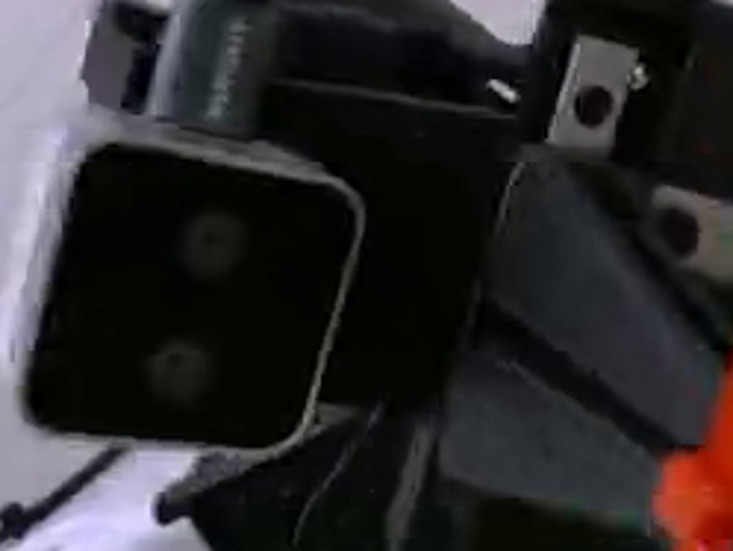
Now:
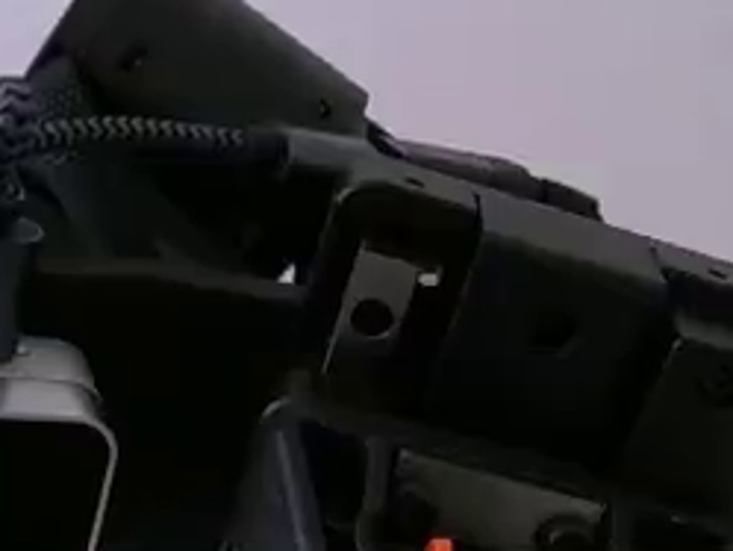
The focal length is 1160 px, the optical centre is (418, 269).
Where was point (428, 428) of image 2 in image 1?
moved
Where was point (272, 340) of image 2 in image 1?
moved
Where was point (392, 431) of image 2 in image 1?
moved
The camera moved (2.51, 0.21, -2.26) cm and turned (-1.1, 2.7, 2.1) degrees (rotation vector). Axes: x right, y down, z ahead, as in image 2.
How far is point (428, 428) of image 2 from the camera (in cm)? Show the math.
Same point in image 1: it moved, so can't triangulate
Estimated depth ≈ 15.4 cm
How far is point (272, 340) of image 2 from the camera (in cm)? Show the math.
Same point in image 1: it moved, so can't triangulate
Estimated depth ≈ 17.4 cm
